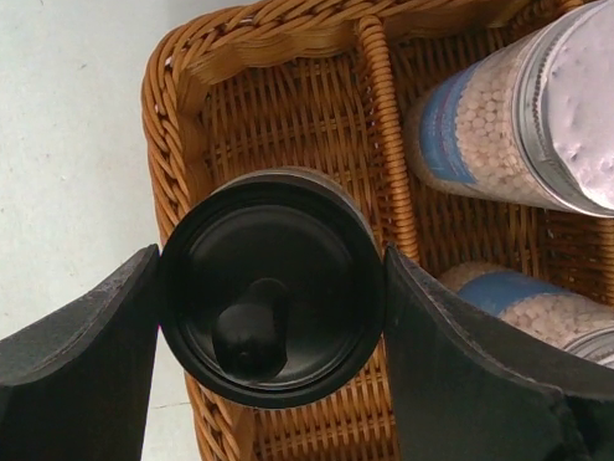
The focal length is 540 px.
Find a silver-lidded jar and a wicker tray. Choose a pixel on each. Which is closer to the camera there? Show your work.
Silver-lidded jar: pixel (593, 122), depth ≈ 13.4 cm
Wicker tray: pixel (287, 78), depth ≈ 28.2 cm
Compare the depths: 13.4 < 28.2
Closer: silver-lidded jar
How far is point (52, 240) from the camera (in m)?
0.302
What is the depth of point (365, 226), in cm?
14.3
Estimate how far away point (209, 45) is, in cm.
23.4
